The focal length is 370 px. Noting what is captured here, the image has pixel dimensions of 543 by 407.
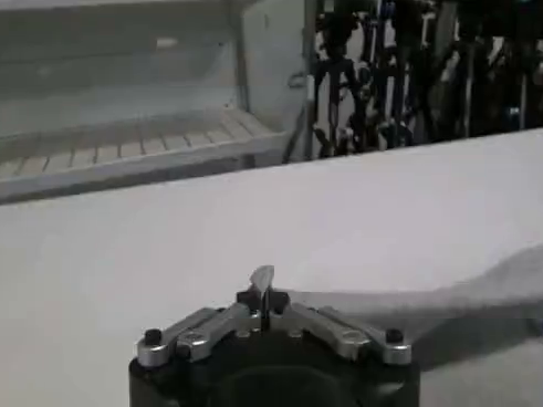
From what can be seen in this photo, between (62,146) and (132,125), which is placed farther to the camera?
(132,125)

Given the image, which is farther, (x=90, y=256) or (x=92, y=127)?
(x=92, y=127)

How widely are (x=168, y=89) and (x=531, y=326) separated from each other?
3.721 feet

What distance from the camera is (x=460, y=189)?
1.651 feet

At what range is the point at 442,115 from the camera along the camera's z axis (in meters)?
1.48

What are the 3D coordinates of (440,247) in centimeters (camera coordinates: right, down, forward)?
(17.1, 4.5, 38.6)

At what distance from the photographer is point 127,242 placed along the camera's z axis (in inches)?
15.76

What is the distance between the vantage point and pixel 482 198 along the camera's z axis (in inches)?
18.86

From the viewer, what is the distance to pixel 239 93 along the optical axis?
1248 millimetres

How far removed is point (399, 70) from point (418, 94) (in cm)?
19.0

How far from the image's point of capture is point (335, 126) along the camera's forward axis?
44.44 inches

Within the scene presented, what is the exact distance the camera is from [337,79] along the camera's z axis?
1.10 meters

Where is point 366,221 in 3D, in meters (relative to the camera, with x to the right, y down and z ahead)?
(0.109, 0.021, 0.434)

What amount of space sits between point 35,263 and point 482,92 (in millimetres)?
1481

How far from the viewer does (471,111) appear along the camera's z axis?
4.388 ft

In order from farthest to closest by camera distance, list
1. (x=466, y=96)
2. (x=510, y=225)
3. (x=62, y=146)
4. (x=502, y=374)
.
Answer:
(x=466, y=96) → (x=62, y=146) → (x=510, y=225) → (x=502, y=374)

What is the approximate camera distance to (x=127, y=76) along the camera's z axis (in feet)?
3.65

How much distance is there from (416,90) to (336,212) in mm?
1103

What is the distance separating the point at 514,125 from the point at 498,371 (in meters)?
1.45

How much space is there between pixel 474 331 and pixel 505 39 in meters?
1.45

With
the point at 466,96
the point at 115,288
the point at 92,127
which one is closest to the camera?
the point at 115,288

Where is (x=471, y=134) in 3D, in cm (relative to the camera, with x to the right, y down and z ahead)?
(67.1, -23.3, 129.0)

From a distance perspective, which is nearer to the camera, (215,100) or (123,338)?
(123,338)
